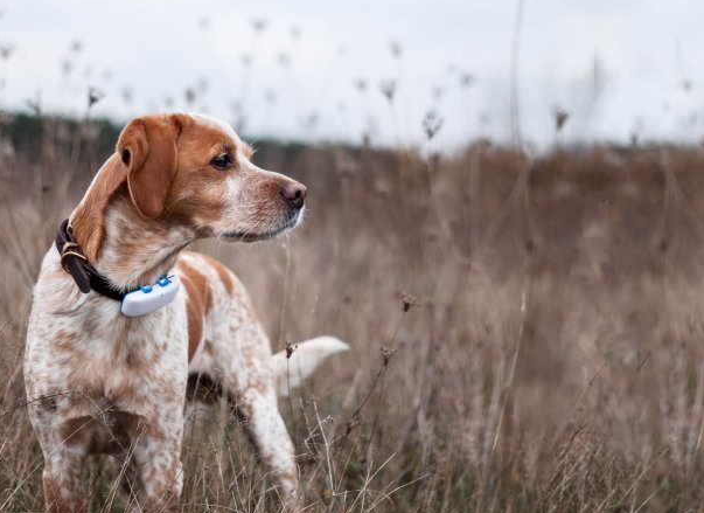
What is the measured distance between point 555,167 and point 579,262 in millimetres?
2852

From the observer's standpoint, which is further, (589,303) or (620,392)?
(589,303)

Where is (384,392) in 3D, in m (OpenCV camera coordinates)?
(0.16, 0.64, 4.38)

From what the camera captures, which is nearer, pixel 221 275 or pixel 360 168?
pixel 221 275

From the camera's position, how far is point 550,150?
31.8 feet

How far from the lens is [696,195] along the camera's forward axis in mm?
10626

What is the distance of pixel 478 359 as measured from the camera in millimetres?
4587

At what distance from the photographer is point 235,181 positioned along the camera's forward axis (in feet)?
9.55

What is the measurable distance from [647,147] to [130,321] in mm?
8461

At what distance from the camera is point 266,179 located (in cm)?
294

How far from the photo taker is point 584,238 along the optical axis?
6.19m

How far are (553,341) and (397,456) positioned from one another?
2899 mm

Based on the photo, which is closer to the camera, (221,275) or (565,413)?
(221,275)

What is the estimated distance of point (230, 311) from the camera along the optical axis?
3.66 meters

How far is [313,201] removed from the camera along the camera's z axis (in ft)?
33.5

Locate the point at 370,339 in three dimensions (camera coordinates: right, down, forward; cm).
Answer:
(10, 46, 512)

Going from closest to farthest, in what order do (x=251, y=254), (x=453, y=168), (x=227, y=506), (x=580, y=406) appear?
1. (x=227, y=506)
2. (x=580, y=406)
3. (x=251, y=254)
4. (x=453, y=168)

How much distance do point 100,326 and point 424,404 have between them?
1708 mm

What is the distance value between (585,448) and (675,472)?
945mm

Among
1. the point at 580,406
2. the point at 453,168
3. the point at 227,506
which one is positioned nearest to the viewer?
the point at 227,506

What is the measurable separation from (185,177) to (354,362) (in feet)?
8.87

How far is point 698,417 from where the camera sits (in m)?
4.08

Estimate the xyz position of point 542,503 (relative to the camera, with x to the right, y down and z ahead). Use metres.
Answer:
(0.69, 0.90, 3.37)
